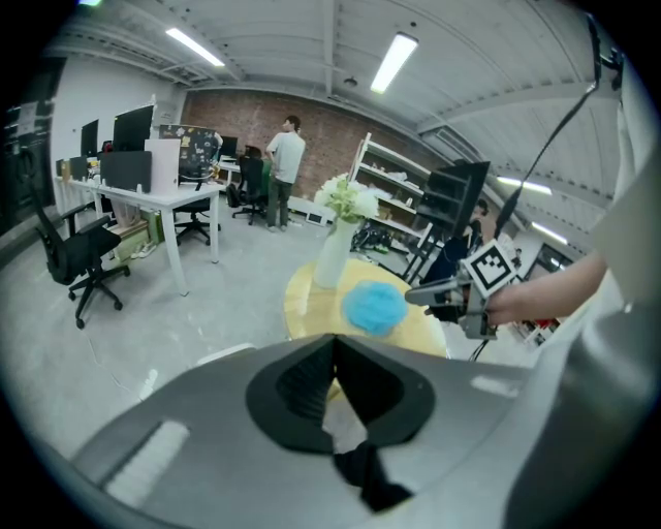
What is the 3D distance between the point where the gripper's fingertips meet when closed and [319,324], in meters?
0.303

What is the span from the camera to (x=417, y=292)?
0.266 m

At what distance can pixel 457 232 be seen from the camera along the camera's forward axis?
1.186m

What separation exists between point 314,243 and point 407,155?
2990 mm

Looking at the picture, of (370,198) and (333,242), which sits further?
(333,242)

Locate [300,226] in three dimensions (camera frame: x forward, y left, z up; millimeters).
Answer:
(2900, 589, 539)

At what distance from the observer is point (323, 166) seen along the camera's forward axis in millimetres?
3121

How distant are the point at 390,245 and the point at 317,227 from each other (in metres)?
1.620

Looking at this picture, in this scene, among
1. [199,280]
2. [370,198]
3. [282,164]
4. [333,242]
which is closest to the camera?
[370,198]

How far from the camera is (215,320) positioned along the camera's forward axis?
2.927ft

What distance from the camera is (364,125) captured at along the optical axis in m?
2.740

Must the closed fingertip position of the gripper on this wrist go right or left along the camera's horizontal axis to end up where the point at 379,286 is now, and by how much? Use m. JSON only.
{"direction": "right", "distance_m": 0.155}

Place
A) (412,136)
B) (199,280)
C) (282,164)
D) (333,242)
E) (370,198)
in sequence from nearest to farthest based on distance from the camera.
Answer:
(370,198) < (333,242) < (199,280) < (282,164) < (412,136)

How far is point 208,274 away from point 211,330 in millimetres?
592

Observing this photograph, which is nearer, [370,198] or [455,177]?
[370,198]

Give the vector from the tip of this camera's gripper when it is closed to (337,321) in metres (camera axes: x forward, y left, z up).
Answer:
(0.296, -0.009, -0.130)

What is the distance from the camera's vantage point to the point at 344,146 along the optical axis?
2.937m

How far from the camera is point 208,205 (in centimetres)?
136.8

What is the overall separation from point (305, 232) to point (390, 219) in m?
1.923

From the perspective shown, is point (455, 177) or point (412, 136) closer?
point (455, 177)

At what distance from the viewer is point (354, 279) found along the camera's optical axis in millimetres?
614

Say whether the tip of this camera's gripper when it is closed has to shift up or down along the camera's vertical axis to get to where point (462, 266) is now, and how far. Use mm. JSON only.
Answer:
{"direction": "up", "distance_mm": 35}

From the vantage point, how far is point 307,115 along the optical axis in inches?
102.11

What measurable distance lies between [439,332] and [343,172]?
3.446 meters

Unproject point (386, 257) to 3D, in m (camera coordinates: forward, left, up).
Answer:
(2.925, -1.085, -0.054)

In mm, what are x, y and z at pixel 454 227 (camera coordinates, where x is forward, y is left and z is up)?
(1229, -1169, 256)

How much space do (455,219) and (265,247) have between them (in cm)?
215.2
